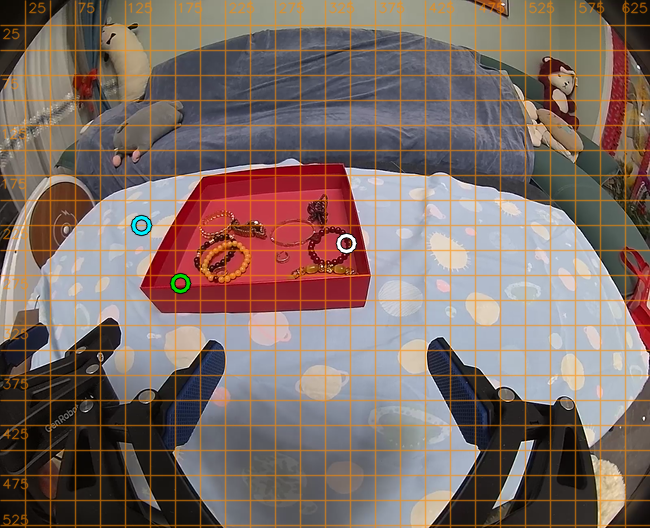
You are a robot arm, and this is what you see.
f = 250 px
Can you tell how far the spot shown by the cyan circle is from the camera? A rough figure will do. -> 38 cm
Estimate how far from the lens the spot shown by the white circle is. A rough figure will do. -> 32 cm
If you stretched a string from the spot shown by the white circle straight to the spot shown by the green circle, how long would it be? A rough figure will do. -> 22 cm
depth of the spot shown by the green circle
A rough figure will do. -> 28 cm
